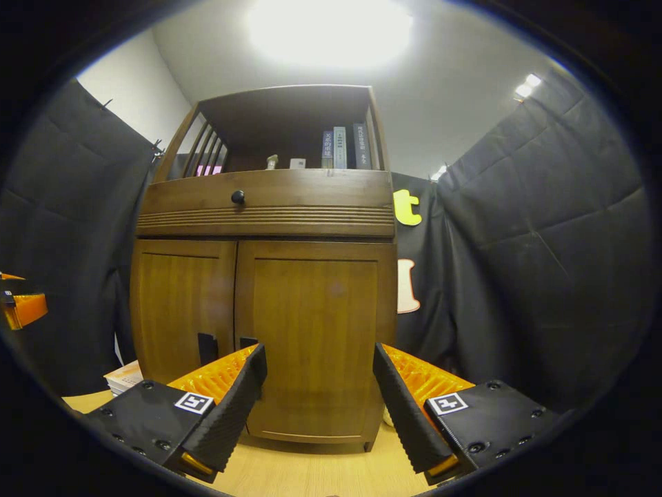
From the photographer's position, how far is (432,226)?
1.341 meters

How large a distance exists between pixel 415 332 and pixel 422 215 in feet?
2.736

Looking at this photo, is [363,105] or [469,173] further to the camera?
[469,173]

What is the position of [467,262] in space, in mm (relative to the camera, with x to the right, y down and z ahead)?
(724, 80, 1009)

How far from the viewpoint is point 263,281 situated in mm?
353

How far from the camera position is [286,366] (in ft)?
1.065

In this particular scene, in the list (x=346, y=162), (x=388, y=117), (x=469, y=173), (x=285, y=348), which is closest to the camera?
(x=285, y=348)

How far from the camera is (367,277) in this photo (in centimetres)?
35.7

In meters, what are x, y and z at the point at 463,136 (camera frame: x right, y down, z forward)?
(0.916, -0.877, 1.144)

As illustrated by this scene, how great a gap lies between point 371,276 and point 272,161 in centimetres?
57.0

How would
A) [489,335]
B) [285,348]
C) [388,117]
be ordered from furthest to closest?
1. [388,117]
2. [489,335]
3. [285,348]

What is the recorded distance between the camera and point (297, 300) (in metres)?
0.348

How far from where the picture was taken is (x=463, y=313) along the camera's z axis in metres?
0.924

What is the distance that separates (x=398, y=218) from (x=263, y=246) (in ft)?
3.697

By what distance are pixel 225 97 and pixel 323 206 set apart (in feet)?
2.032

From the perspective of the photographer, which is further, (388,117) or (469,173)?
(388,117)

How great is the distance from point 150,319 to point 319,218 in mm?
427

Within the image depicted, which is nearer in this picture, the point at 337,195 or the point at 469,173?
the point at 337,195

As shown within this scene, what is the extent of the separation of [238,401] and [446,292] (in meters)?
1.297

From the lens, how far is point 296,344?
33.3cm

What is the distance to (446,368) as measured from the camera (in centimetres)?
92.3

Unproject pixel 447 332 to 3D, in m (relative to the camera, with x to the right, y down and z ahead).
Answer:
(0.646, 0.513, 1.013)

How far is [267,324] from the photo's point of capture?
1.112 feet
